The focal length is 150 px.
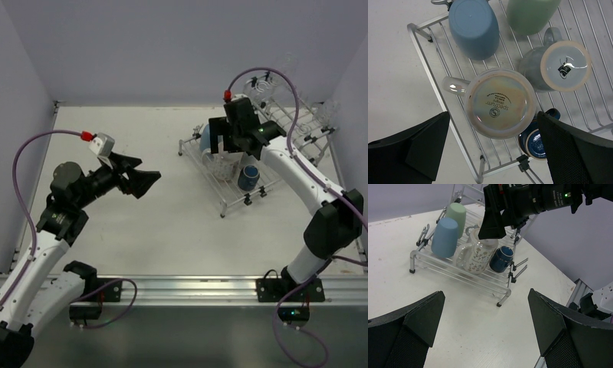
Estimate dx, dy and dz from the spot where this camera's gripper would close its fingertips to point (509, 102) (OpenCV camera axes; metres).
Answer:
(0.020, -0.008, 0.027)

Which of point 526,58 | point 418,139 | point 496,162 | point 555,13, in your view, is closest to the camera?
point 418,139

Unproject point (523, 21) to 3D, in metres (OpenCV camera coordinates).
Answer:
(0.045, -0.111, 0.227)

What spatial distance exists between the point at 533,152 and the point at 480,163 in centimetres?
15.0

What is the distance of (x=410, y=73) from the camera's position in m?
0.34

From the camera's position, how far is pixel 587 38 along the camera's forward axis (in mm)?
324

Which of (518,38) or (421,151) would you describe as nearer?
(421,151)

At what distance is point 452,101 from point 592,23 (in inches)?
13.81

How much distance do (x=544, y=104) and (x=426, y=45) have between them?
295 millimetres

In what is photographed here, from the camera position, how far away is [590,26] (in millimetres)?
321

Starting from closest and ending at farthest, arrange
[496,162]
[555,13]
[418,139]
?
[418,139] < [555,13] < [496,162]

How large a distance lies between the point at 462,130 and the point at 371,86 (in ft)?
0.77

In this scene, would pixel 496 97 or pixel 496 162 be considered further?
pixel 496 162

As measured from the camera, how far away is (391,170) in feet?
0.22

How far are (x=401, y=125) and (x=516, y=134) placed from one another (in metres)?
0.30

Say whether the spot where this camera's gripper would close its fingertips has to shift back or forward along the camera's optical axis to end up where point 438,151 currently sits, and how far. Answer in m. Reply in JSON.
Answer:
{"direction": "back", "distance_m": 0.027}

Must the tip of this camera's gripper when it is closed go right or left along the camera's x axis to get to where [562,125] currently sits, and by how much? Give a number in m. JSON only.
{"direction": "right", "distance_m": 0.048}

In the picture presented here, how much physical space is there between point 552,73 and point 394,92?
1.113 ft

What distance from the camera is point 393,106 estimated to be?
346 mm

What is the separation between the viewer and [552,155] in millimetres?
110

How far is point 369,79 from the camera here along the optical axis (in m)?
0.34

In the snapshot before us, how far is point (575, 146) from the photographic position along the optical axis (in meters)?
0.08

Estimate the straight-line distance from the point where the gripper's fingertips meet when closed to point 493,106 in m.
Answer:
0.03

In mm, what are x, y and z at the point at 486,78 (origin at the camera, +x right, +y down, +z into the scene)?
(-8, -18, 174)

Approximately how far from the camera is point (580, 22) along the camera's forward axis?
0.32 m

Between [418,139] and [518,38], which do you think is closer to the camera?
[418,139]

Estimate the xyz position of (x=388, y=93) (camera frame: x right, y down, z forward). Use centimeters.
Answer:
(-24.3, -0.2, 34.3)
